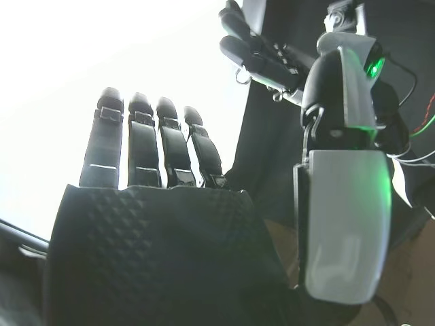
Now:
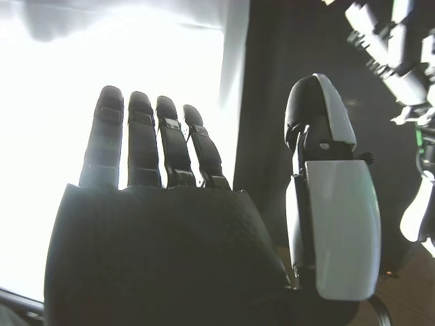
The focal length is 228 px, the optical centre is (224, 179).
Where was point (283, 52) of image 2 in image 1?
[300, 23]
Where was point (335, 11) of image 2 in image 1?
out of view
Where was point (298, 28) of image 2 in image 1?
out of view
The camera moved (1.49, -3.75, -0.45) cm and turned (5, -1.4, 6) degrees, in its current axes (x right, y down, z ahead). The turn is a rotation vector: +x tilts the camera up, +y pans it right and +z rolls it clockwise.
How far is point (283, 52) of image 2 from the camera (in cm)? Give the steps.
In image 1: (300, 23)
Lens distortion: too large to triangulate
Depth by eye ≈ 78.1 cm
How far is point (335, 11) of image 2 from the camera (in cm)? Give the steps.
In image 1: out of view, so can't triangulate
Depth by eye ≈ 68.2 cm
